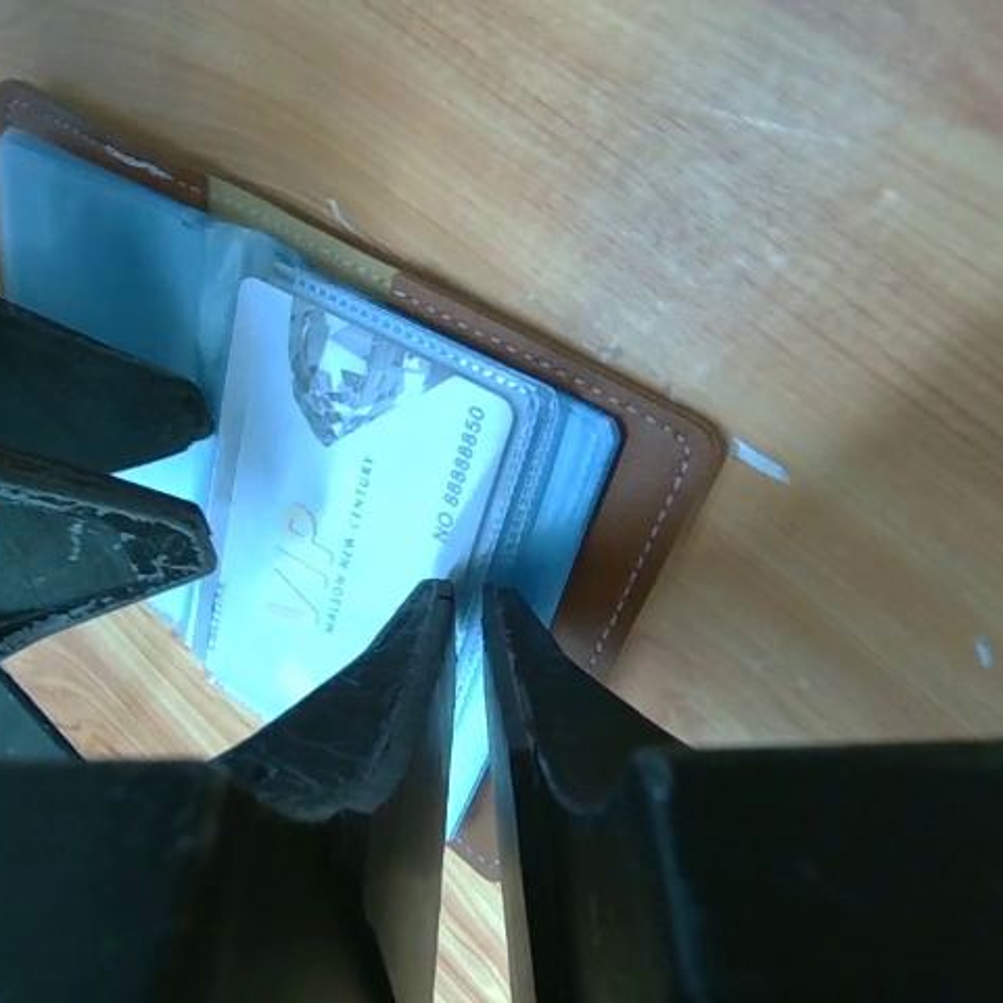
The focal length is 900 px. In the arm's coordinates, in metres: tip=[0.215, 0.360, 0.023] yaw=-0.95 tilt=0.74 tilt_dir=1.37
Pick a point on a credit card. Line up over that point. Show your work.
Credit card: pixel (347, 492)
Where the gripper would land: (483, 577)
Offset right in the picture: about -0.023 m
Offset up in the picture: about 0.015 m
Picture right, in the arm's axes = (cos(yaw), sin(yaw)) = (cos(-0.95), sin(-0.95)) = (0.582, -0.813)
Picture up, in the arm's axes = (-sin(yaw), cos(yaw)) = (0.813, 0.582)
Move = offset right * picture right + offset up * picture up = -0.023 * (0.582, -0.813) + 0.015 * (0.813, 0.582) = (-0.001, 0.027) m
Goal = tip + move = (0.215, 0.360) + (-0.001, 0.027) = (0.214, 0.387) m
Length of the move = sqrt((-0.001)^2 + 0.027^2) = 0.027 m
Lined up already (within 0.02 m)? 0.027 >= 0.02, so no
